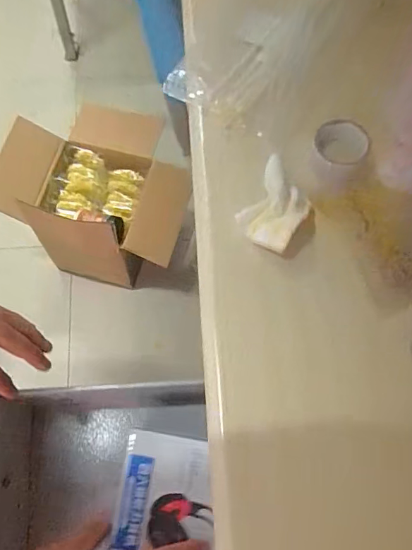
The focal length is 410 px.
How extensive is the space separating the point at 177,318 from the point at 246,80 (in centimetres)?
80.0

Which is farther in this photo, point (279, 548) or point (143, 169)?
point (143, 169)

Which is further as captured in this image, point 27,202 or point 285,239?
point 27,202

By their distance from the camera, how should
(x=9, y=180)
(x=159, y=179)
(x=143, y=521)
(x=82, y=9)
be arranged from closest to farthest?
(x=143, y=521), (x=9, y=180), (x=159, y=179), (x=82, y=9)

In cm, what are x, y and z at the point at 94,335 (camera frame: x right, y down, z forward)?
(-32.3, 19.0, 115.0)

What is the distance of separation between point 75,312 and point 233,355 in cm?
93.1

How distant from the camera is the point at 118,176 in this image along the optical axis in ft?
3.394

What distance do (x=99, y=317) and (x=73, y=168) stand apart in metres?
0.390

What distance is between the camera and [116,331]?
45.28 inches

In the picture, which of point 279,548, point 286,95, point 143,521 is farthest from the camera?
point 286,95

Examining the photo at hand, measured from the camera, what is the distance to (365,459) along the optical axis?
11.19 inches

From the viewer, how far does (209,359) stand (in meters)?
0.298

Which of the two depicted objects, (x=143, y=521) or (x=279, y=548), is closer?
(x=279, y=548)

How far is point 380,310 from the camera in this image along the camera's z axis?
0.309 meters

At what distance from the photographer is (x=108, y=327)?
1.150 meters

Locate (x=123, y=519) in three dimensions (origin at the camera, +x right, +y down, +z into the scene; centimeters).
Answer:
(-7.1, 21.4, 31.8)

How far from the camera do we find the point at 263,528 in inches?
10.68

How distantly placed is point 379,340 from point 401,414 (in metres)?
0.052

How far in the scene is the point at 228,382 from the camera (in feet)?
0.985

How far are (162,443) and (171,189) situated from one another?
90.9cm

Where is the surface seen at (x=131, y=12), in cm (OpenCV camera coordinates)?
(-27.5, -87.5, 163.1)

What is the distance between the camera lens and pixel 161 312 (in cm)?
112.9

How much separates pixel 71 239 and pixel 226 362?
2.276ft
